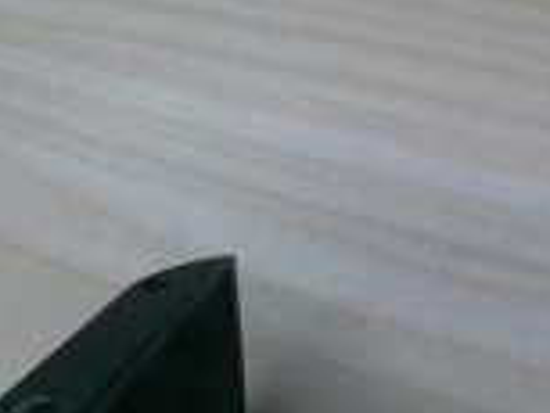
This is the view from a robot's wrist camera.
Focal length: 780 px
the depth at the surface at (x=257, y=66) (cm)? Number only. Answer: 13.8
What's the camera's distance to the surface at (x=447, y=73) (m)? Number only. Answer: 0.130
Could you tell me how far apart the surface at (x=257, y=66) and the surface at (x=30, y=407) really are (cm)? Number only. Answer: 8.4
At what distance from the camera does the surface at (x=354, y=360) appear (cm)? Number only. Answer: 10.7
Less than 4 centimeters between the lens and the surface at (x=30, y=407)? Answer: No
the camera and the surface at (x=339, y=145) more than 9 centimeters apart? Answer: Yes
